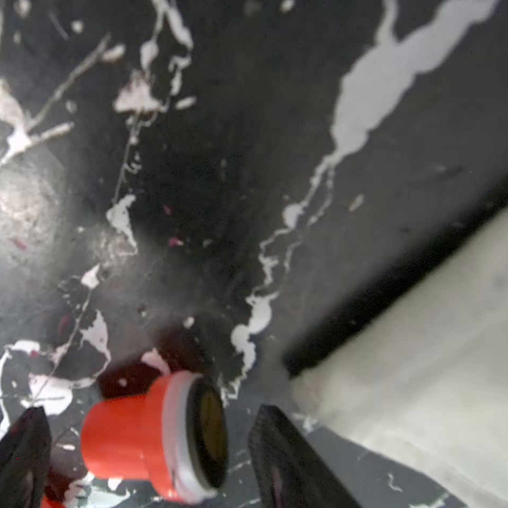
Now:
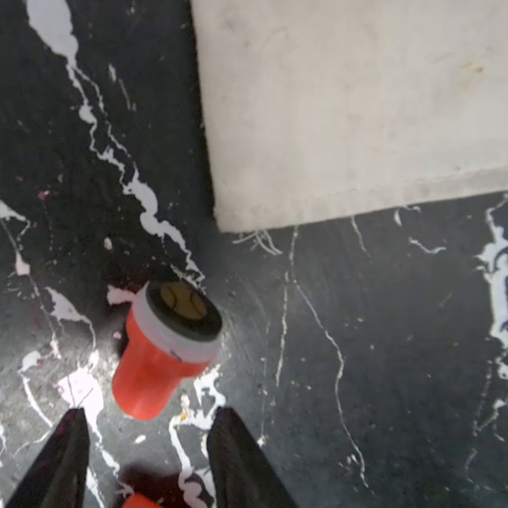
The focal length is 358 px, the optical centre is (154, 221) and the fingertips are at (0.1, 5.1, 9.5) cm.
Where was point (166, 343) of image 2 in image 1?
[173, 456]
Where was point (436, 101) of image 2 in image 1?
out of view
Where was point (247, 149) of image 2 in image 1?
[385, 374]
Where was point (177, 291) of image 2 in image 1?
[212, 410]
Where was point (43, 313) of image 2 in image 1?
[74, 324]
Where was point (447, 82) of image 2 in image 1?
out of view
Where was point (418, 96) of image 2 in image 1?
out of view
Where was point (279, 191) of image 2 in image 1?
[366, 411]
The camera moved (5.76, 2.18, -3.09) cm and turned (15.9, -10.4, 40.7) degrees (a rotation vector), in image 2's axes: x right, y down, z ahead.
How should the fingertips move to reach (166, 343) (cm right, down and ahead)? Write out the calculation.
Same point in image 1: (173, 456)
Lens distortion: small
With the camera's turn undone = (173, 456) rotated by (-15.9, 10.4, -40.7) degrees = (493, 525)
Disparity in x = 493 - 166 = 327 px
Pixels from centre = 493 - 154 = 339 px
Depth = (focal length * move right - pixels from centre * move ahead) / disparity = (358 * 5.76 - 339 * (-3.09)) / 327 = (2062.08 - (-1047.51)) / 327 = 3109.59 / 327 = 9.5 cm
Right of the camera ≈ 0.3 cm
Down from the camera ≈ 3.0 cm
Offset = (right, down, depth) - fingertips = (0.3, 3.0, 9.5) - (0.1, 5.1, 9.5) = (0.2, -2.1, 0.0) cm
Between the fingers? no
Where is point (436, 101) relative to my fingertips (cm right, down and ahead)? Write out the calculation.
Same point in image 1: out of view, so can't triangulate
Estimated depth ≈ 9.9 cm
Right of the camera ≈ 7.9 cm
Down from the camera ≈ -3.1 cm
Offset = (right, down, depth) - fingertips = (7.9, -3.1, 9.9) - (0.1, 5.1, 9.5) = (7.8, -8.2, 0.4) cm
Between the fingers? no
